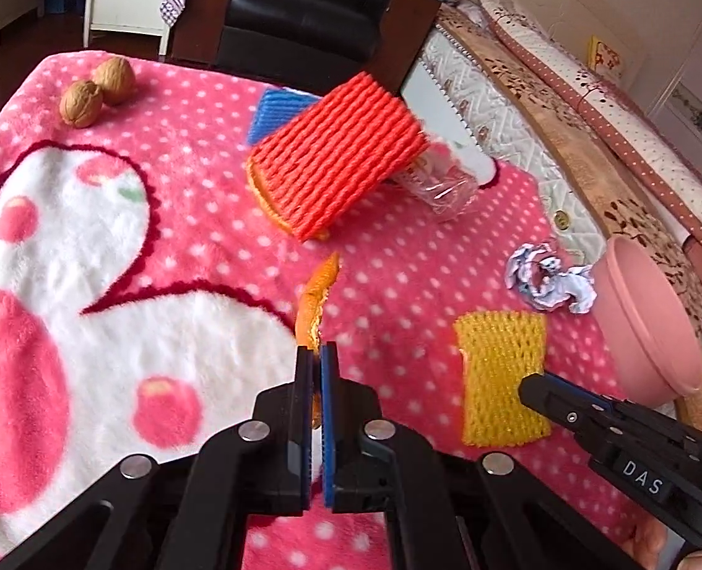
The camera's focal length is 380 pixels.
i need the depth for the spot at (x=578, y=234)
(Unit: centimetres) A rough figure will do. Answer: It's roughly 63 cm from the lens.
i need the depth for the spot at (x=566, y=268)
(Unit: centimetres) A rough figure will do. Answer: It's roughly 29 cm from the lens.
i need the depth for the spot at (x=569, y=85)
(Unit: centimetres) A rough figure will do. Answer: It's roughly 89 cm from the lens.
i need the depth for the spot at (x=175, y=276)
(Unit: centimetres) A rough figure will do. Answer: It's roughly 18 cm from the lens.
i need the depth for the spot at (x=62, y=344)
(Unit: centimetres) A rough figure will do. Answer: It's roughly 13 cm from the lens.
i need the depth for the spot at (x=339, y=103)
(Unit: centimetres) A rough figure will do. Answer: It's roughly 20 cm from the lens.
